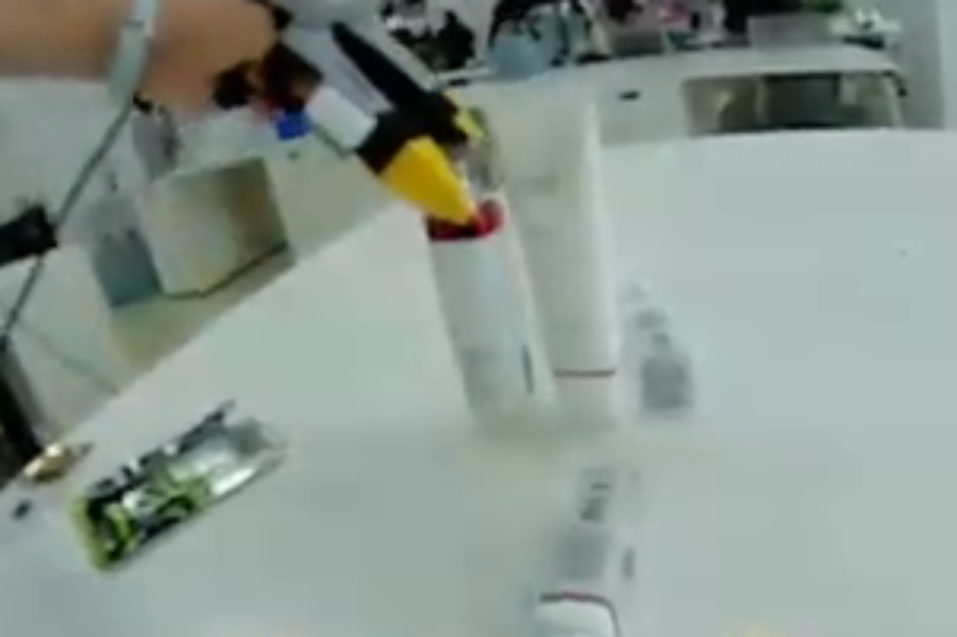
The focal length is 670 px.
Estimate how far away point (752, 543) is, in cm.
26.9
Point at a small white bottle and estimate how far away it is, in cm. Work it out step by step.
Position in the image: (581, 606)
Opposite edges: (540, 593), (621, 610)
Apparent span = √((621 - 540)² + (610 - 593)²) = 83 px
True span ≈ 3.0 cm
Distance = focal length × true span / apparent span = 670 × 3.0 / 83 = 24.2 cm
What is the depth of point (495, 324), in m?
0.35
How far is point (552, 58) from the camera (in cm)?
341.4
